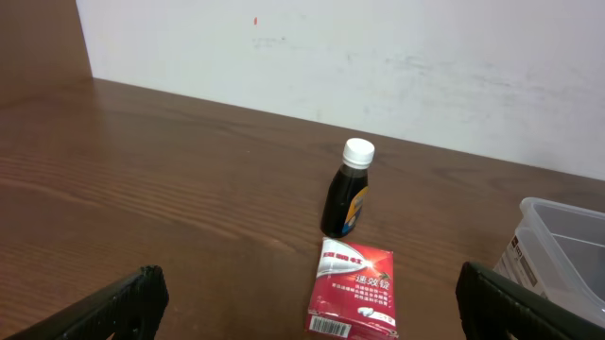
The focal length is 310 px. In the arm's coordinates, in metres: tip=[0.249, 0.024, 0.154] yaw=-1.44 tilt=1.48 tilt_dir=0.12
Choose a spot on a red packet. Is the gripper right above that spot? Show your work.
Red packet: pixel (354, 289)
Where the gripper would land: below the picture
Offset right in the picture ≈ 0.064 m
Offset up in the picture ≈ 0.101 m
Picture right, in the arm's axes = (cos(yaw), sin(yaw)) = (cos(-1.44), sin(-1.44)) = (0.130, -0.991)
Picture up, in the arm's axes = (-sin(yaw), cos(yaw)) = (0.991, 0.130)
Move = offset right × picture right + offset up × picture up = 0.064 × (0.130, -0.991) + 0.101 × (0.991, 0.130) = (0.108, -0.050) m
Target = tip + move = (0.249, 0.024) + (0.108, -0.050) = (0.357, -0.026) m
Length of the move = √(0.108² + (-0.050)²) = 0.119 m
Lined up (within 0.02 m)? 0.119 ≥ 0.02, so no
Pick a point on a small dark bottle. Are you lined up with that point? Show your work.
Small dark bottle: pixel (349, 189)
Where the gripper would land: below the picture
Offset right in the picture ≈ 0.063 m
Offset up in the picture ≈ 0.200 m
Picture right, in the arm's axes = (cos(yaw), sin(yaw)) = (cos(-1.44), sin(-1.44)) = (0.130, -0.991)
Picture up, in the arm's axes = (-sin(yaw), cos(yaw)) = (0.991, 0.130)
Move = offset right × picture right + offset up × picture up = 0.063 × (0.130, -0.991) + 0.200 × (0.991, 0.130) = (0.206, -0.036) m
Target = tip + move = (0.249, 0.024) + (0.206, -0.036) = (0.455, -0.012) m
Length of the move = √(0.206² + (-0.036)²) = 0.209 m
Lined up (within 0.02 m)? 0.209 ≥ 0.02, so no
